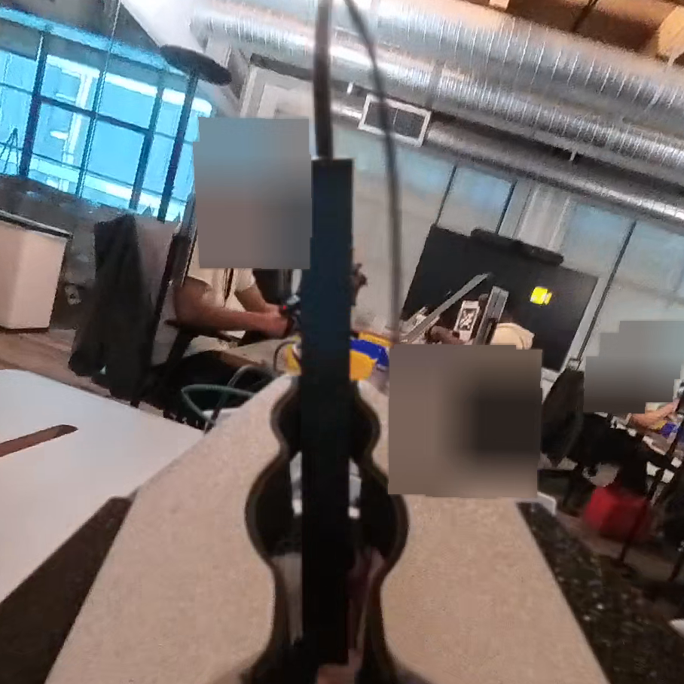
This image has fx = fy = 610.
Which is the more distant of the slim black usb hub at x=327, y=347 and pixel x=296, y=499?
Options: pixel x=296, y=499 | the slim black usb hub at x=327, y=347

pixel x=296, y=499

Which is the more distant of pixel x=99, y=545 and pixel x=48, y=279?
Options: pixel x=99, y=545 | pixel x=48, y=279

pixel x=48, y=279

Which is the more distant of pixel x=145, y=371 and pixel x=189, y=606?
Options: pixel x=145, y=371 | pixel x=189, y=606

pixel x=145, y=371

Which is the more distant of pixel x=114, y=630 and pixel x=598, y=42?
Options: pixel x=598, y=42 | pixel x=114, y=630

pixel x=598, y=42

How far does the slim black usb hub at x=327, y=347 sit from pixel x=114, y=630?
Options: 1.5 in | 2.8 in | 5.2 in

2.8 in

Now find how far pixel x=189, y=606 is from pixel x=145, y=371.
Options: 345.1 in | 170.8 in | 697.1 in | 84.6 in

84.6 in

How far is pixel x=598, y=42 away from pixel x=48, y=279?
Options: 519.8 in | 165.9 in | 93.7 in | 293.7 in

165.9 in

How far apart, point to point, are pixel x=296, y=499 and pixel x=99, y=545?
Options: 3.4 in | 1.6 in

3.4 in

